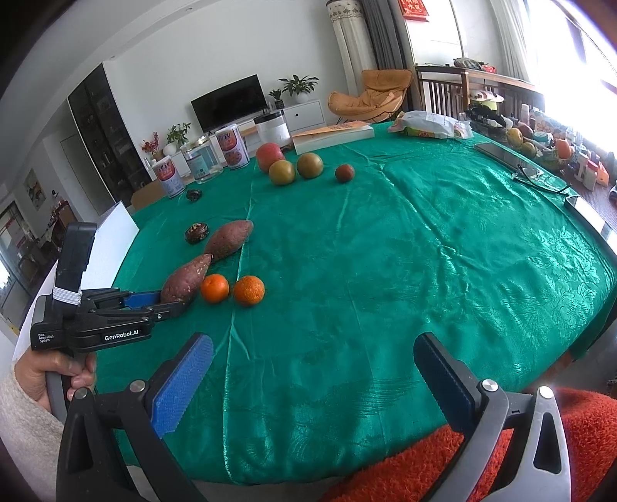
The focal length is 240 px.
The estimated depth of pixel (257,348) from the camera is 19.8 centimetres.
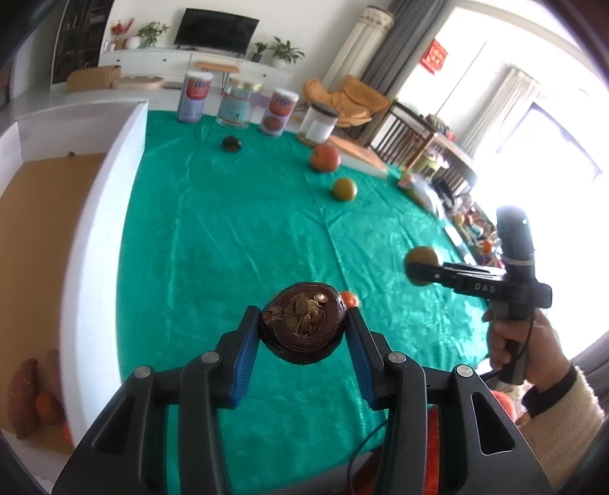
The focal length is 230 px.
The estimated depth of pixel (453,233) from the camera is 66.6 centimetres.
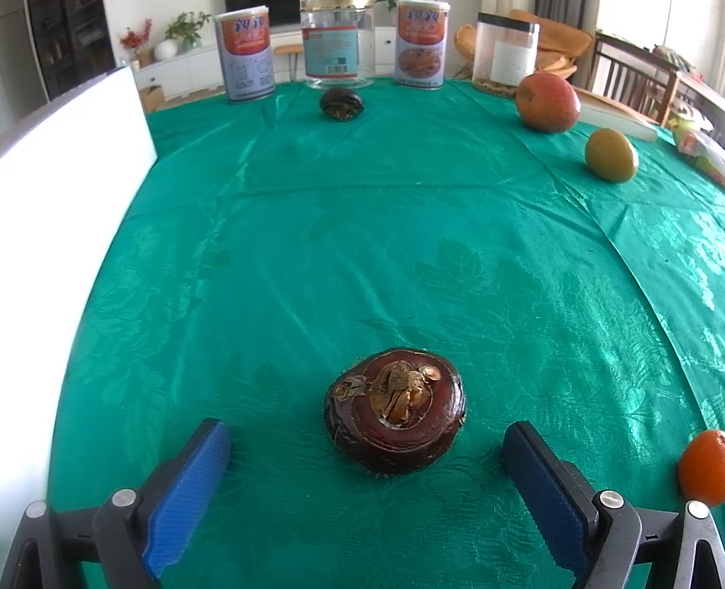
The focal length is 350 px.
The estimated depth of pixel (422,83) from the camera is 37.3 centimetres.
